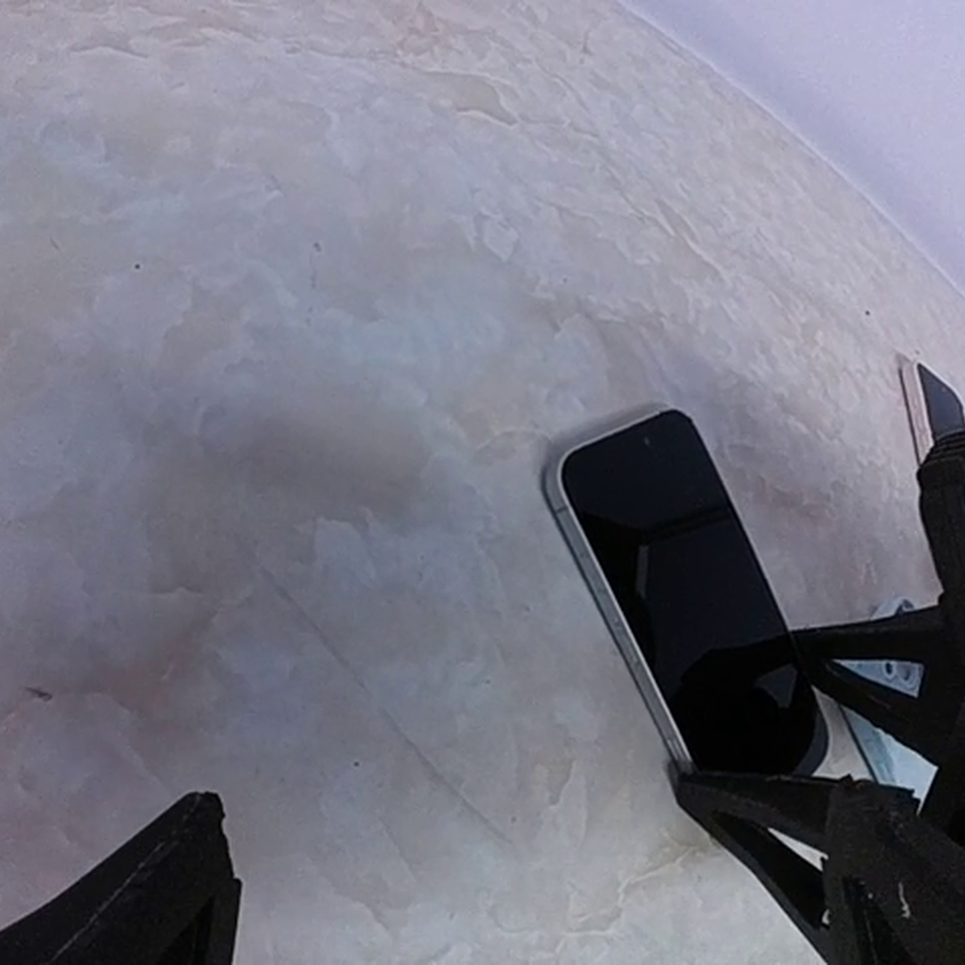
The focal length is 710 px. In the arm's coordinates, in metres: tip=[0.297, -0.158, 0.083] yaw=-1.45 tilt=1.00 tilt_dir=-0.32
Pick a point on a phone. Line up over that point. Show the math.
Phone: at (640, 501)
Where the gripper would land: (348, 808)
Error right in the image ≈ 0.091 m
Error up in the image ≈ 0.093 m
Image right, in the arm's axes = (cos(yaw), sin(yaw)) = (cos(-1.45), sin(-1.45)) = (0.121, -0.993)
Image up, in the arm's axes = (-sin(yaw), cos(yaw)) = (0.993, 0.121)
Move = error right × image right + error up × image up = 0.091 × (0.121, -0.993) + 0.093 × (0.993, 0.121) = (0.103, -0.079) m
Target = tip + move = (0.297, -0.158) + (0.103, -0.079) = (0.400, -0.237) m
Length of the move = √(0.103² + (-0.079)²) = 0.130 m
Lined up already (within 0.02 m)? 0.130 ≥ 0.02, so no
